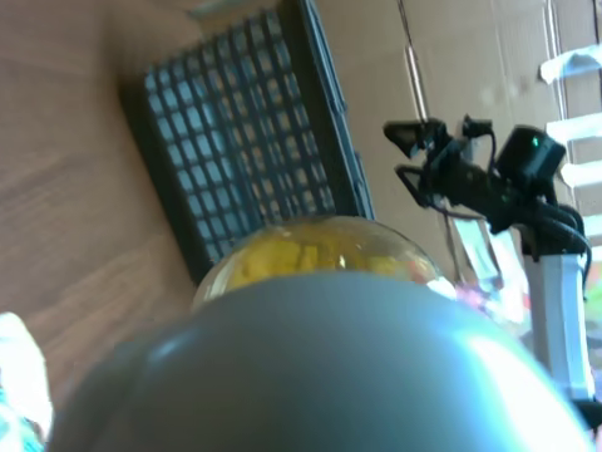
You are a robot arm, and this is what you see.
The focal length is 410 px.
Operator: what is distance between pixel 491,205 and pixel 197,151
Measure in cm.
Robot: 39.9
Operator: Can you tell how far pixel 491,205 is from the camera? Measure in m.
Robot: 0.531
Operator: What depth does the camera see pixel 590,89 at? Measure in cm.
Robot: 81.0
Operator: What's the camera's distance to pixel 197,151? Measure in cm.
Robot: 55.6
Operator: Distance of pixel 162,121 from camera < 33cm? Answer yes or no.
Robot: No.
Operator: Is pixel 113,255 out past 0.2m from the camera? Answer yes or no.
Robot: Yes.
